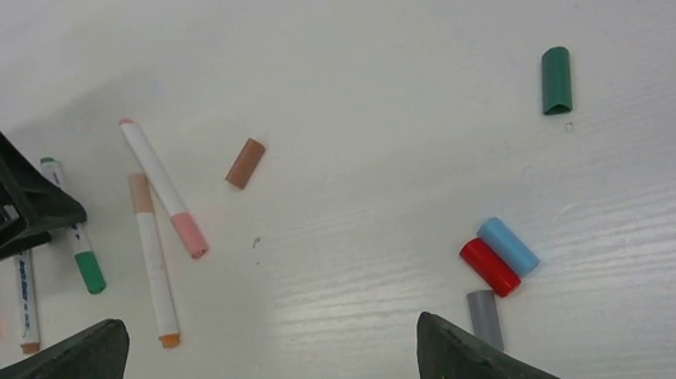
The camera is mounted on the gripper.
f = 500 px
how much further does the gripper need to advance to be level with the long white plastic pen barrel at (192,239)
A. 10.7 in B. 21.4 in C. 5.4 in D. 2.7 in
C. 5.4 in
how far left or right do the fingers have to go to be in line with the long white plastic pen barrel at (192,239)
A. 2.1 in to the right B. 2.1 in to the left
B. 2.1 in to the left
